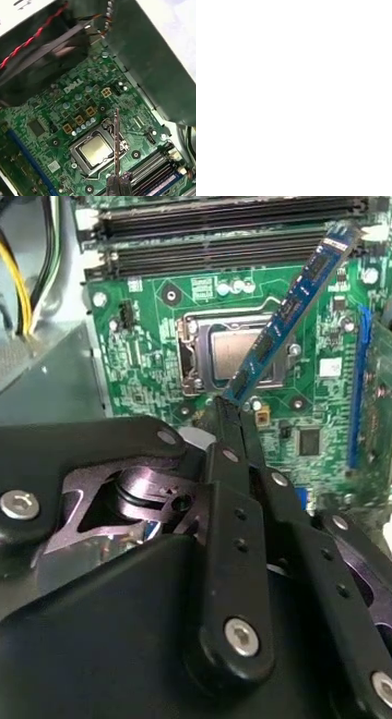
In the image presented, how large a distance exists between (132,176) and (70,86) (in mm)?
141

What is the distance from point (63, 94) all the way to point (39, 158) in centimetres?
8.9

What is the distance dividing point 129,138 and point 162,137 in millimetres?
45

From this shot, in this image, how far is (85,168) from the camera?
27.8 centimetres

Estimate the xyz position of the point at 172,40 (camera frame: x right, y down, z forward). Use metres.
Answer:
(0.051, -0.039, 0.147)

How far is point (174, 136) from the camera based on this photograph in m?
0.297

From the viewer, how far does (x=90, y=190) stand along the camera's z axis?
28.2 cm

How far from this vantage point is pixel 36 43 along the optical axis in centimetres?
14.3

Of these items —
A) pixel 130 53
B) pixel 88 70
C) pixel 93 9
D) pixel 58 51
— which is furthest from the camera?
pixel 88 70

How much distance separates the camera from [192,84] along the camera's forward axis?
5.93 inches

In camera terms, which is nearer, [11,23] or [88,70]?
[11,23]

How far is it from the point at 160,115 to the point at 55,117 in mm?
139

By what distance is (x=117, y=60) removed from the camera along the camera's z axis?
296 millimetres

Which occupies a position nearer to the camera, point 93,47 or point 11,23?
point 11,23

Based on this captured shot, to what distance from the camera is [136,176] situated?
28.1 cm

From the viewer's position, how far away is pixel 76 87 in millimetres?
287

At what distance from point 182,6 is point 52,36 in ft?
0.297

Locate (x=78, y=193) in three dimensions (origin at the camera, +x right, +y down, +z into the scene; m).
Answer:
(-0.026, 0.124, 0.282)

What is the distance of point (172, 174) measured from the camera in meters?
0.268

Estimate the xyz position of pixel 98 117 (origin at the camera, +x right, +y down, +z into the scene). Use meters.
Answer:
(0.000, 0.026, 0.285)

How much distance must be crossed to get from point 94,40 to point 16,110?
0.438 feet

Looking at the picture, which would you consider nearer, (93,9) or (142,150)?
(93,9)

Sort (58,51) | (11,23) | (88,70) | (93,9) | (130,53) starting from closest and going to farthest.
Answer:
(11,23), (58,51), (93,9), (130,53), (88,70)
